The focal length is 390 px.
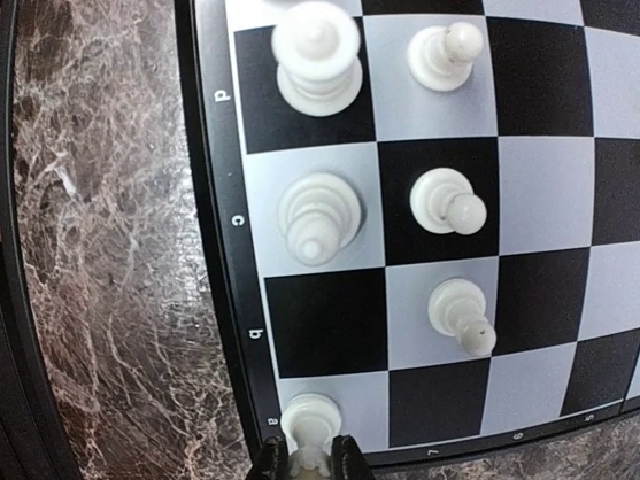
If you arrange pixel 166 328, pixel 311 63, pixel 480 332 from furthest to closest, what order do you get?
1. pixel 166 328
2. pixel 480 332
3. pixel 311 63

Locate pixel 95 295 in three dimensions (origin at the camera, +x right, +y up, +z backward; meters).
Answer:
(-0.078, -0.019, -0.121)

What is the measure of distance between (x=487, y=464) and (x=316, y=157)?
142 mm

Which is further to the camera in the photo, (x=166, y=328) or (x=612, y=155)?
(x=166, y=328)

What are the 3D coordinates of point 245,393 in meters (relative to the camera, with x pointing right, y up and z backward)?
(-0.022, -0.046, -0.110)

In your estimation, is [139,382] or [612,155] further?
[139,382]

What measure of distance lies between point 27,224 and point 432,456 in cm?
16.6

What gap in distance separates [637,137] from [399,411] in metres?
0.111

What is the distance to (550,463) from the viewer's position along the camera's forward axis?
139 mm

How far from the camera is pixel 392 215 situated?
0.315 feet

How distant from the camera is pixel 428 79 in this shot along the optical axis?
0.276ft

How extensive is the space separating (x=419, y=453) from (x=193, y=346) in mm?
85

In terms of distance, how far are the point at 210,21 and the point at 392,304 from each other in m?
0.087

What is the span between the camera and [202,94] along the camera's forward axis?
9.0 centimetres

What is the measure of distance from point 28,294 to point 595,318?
7.94 inches

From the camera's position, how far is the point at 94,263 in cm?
11.8

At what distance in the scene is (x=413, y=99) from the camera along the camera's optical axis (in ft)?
0.292

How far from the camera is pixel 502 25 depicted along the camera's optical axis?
0.273ft

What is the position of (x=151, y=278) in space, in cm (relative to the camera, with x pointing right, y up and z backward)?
(-5.5, -1.2, -11.9)

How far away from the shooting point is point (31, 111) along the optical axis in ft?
0.346

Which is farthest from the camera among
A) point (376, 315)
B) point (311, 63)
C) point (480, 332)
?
point (376, 315)

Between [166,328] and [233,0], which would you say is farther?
[166,328]

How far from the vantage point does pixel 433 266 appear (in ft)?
0.326
